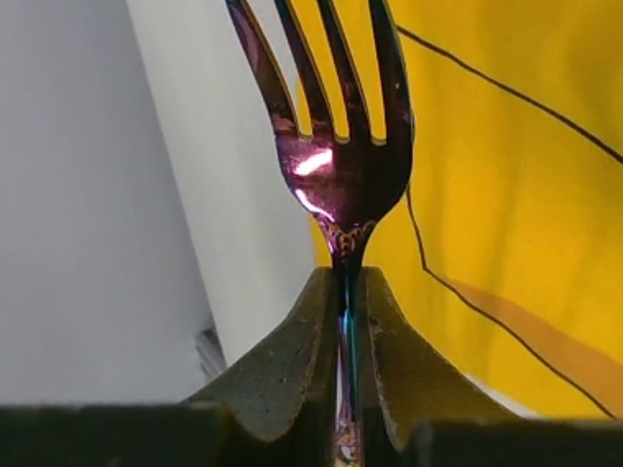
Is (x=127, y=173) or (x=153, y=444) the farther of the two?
(x=127, y=173)

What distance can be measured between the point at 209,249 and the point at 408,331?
36.5 cm

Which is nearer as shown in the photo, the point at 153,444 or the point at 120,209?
the point at 153,444

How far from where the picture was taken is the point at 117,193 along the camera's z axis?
546 mm

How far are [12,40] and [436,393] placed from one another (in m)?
0.457

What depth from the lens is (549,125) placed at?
0.143m

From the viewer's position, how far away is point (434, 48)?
0.539ft

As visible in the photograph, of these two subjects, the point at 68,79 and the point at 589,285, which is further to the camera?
the point at 68,79

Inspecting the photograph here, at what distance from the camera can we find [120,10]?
18.08 inches

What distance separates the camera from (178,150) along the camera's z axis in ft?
1.380

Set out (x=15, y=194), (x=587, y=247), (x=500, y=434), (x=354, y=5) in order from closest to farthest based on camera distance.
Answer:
(x=500, y=434), (x=587, y=247), (x=354, y=5), (x=15, y=194)

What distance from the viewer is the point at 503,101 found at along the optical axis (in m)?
0.151

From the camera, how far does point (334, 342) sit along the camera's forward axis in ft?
0.328

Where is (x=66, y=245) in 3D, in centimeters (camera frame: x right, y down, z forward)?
(-20.1, 0.9, 54.9)

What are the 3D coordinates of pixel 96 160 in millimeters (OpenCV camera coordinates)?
(-170, -59, 523)

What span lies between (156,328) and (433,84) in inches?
20.72

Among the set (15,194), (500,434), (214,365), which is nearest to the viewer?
(500,434)

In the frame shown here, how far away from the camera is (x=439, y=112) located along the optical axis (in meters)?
0.174

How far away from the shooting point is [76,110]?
49.7 cm

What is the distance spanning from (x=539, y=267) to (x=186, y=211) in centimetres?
33.2

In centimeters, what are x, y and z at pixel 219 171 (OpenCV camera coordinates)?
(-5.1, -3.5, 36.6)

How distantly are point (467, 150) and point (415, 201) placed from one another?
38 millimetres
